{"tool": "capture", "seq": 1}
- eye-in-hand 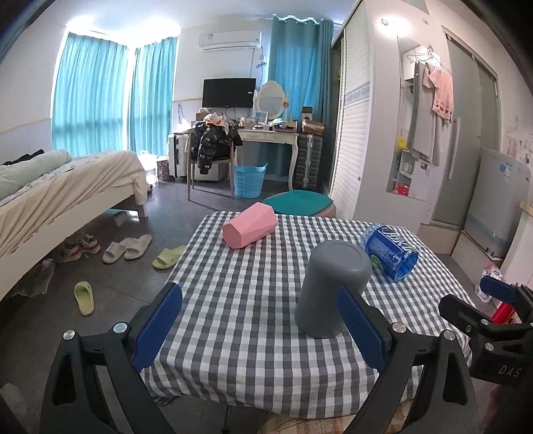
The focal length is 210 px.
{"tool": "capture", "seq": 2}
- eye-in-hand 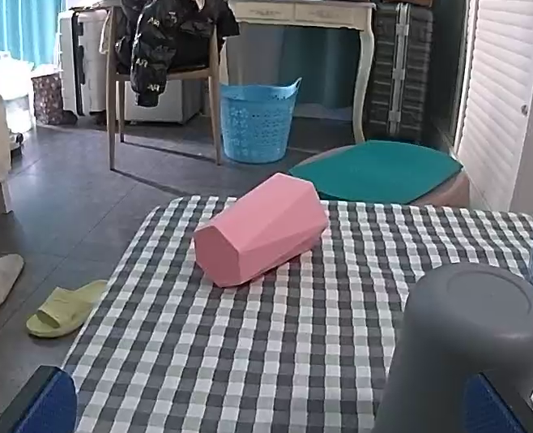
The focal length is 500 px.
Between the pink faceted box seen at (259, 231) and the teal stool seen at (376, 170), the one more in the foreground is the pink faceted box.
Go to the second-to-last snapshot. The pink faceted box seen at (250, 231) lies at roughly 35.8 cm from the camera.
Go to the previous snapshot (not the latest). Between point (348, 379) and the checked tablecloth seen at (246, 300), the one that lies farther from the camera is the checked tablecloth seen at (246, 300).
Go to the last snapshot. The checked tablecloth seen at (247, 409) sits 26.3 cm from the camera.
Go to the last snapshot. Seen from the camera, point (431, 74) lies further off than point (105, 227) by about 78.1 cm.
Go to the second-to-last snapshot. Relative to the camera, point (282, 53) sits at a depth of 198.2 cm.
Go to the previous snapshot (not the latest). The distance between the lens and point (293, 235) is 43.3 cm.
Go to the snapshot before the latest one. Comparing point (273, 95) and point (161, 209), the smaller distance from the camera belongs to point (161, 209).
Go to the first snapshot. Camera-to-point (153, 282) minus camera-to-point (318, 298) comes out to 75.1 cm.
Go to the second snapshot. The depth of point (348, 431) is 25.0 cm.
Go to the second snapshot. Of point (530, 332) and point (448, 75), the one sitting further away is point (448, 75).
